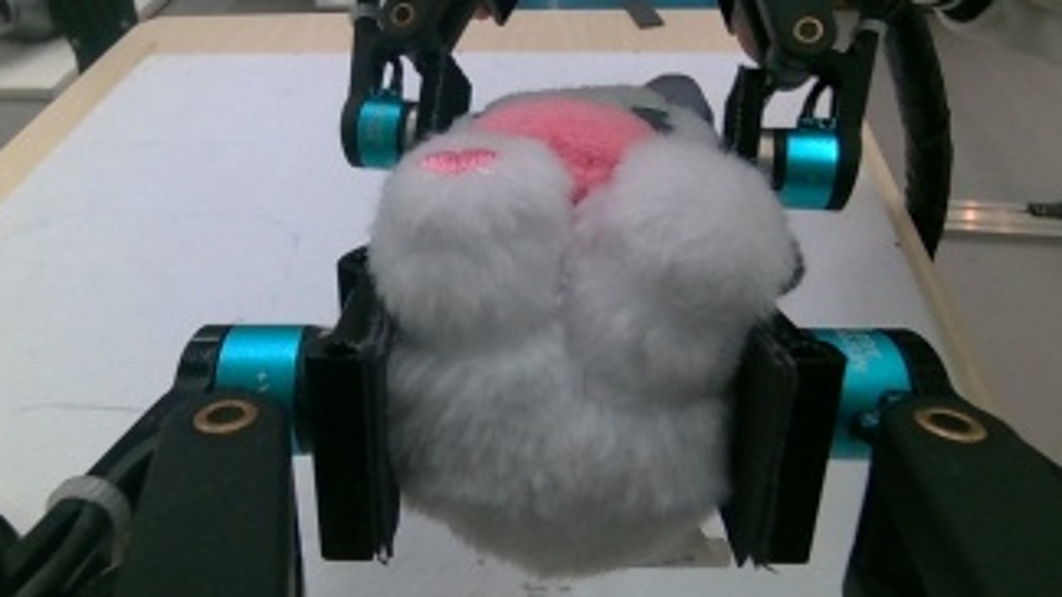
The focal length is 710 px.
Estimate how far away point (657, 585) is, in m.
0.237
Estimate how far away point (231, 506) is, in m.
0.058
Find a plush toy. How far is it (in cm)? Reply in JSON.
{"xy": [585, 257], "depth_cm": 7.2}
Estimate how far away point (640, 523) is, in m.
0.074
